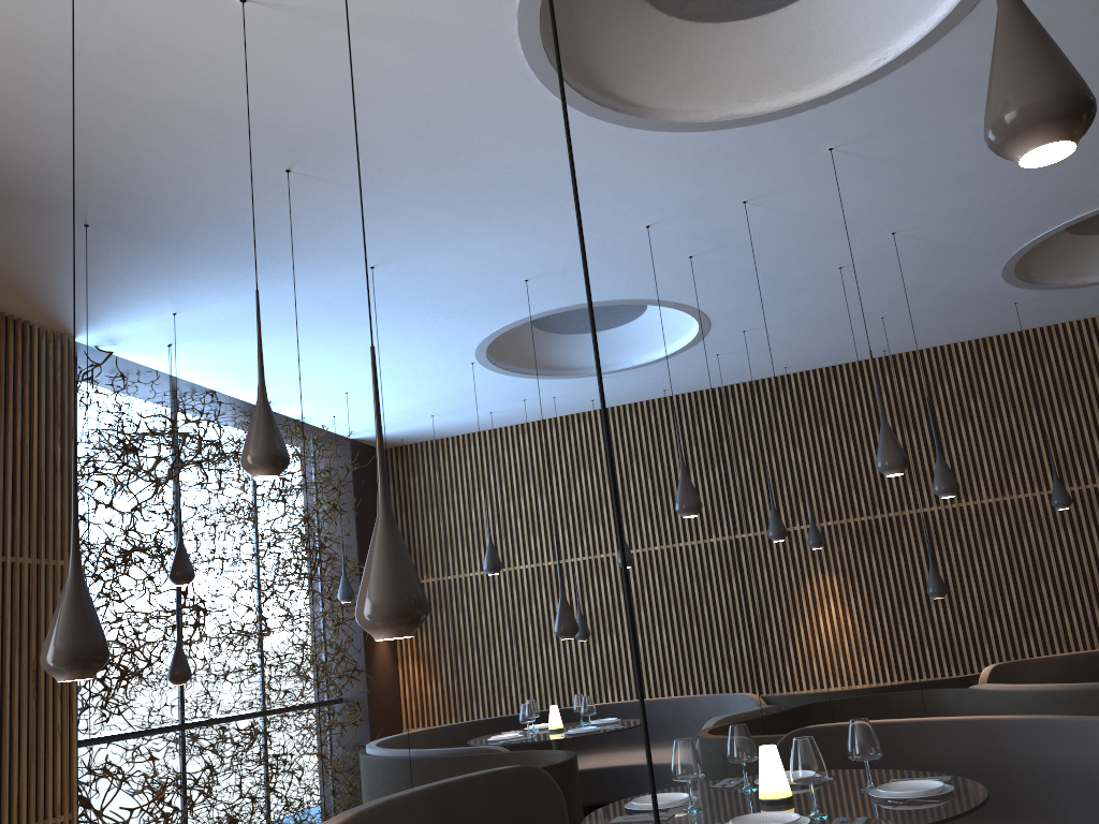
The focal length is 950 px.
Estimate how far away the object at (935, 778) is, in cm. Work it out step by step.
Edge pixels: (890, 779), (951, 782)
Real size ≈ 26.7 cm
Apparent size = √((951 − 890)² + (782 − 779)²) = 61 px
Depth = focal length × real size / apparent size = 950 × 26.7 / 61 = 415.8 cm
